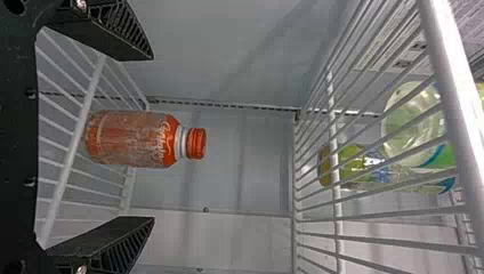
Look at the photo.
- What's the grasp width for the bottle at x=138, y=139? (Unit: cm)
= 6.2
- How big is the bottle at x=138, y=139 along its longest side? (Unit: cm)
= 12.9
